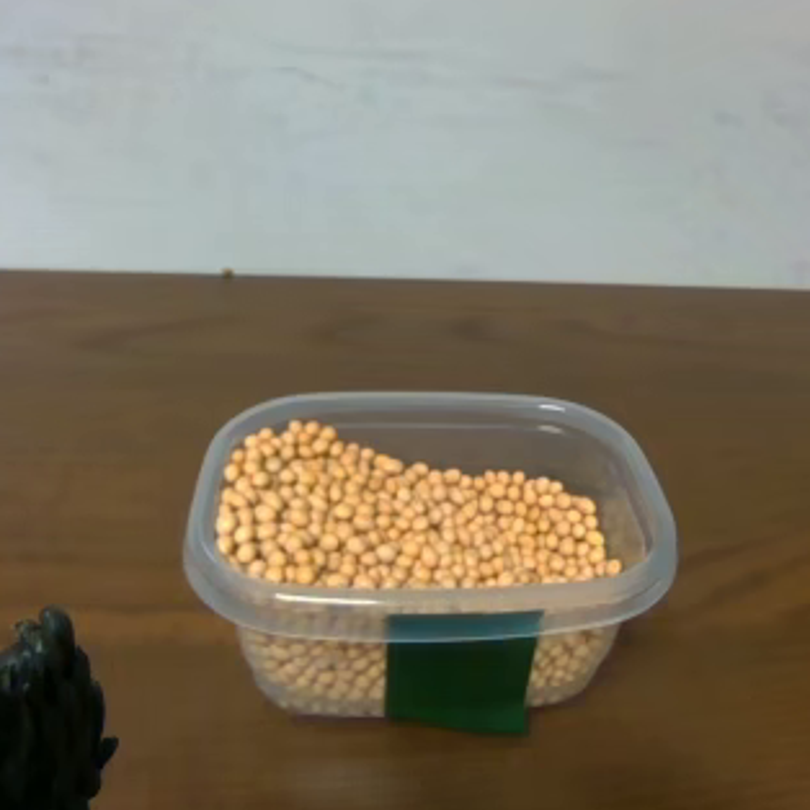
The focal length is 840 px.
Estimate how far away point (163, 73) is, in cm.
51.7
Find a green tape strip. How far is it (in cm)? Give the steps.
Location: (455, 679)
Edges: (387, 662), (528, 673)
Size in the image = √((528 - 387)² + (673 - 662)²) = 141 px
Actual size ≈ 4.6 cm
Distance from the camera = focal length · actual size / size in the image = 840 · 4.6 / 141 = 27.4 cm
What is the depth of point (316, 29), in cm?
51.9
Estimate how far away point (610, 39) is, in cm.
55.3
